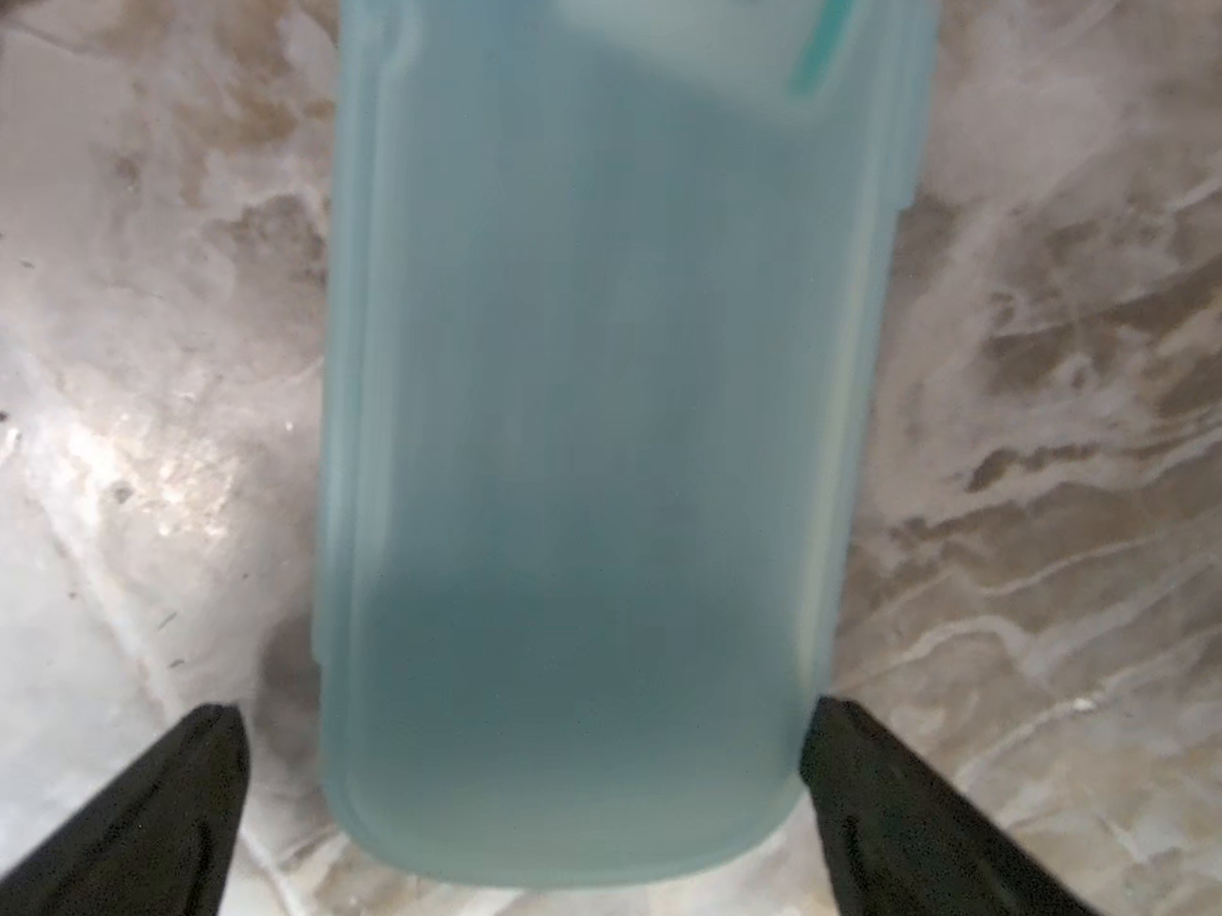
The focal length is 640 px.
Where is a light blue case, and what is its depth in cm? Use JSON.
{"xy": [642, 13], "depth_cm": 9.3}
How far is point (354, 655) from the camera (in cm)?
10.2
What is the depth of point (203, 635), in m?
0.10
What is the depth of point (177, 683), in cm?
10.2
